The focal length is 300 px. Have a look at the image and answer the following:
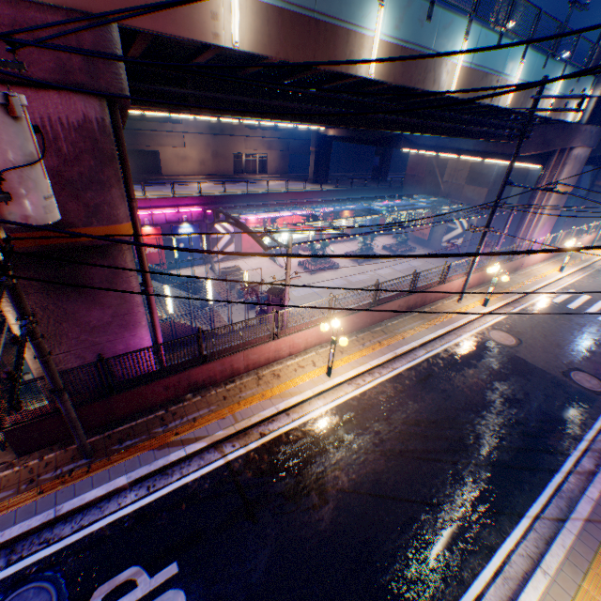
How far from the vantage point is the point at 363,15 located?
31.3 ft

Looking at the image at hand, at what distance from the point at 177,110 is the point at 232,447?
11.5 meters

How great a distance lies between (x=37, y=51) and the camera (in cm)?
568

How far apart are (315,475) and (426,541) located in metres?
2.80

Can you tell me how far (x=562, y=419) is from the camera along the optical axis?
10117 millimetres

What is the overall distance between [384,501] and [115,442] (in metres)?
7.14

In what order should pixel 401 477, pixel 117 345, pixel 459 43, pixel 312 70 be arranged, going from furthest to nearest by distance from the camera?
pixel 459 43
pixel 312 70
pixel 117 345
pixel 401 477

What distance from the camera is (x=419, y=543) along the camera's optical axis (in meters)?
6.71

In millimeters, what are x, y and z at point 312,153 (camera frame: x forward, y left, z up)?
(45375, -1772, 22191)

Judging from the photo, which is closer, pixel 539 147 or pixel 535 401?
pixel 535 401

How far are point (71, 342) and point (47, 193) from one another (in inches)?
224

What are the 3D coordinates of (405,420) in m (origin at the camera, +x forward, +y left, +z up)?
(9.60, -3.35, -3.83)

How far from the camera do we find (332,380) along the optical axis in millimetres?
10586

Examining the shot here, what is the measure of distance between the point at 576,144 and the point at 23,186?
3013 centimetres

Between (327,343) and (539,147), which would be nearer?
(327,343)

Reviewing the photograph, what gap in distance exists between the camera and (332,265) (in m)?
33.8

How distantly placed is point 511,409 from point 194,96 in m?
15.5

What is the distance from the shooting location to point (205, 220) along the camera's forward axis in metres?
29.7

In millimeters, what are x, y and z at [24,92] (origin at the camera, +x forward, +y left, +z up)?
(5879, 5392, 4069)

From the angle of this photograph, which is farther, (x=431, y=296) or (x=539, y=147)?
(x=539, y=147)

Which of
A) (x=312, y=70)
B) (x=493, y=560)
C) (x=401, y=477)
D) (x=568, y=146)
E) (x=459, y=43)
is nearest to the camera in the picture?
(x=493, y=560)

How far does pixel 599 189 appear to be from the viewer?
30.7 metres

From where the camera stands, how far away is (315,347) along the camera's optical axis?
39.6ft
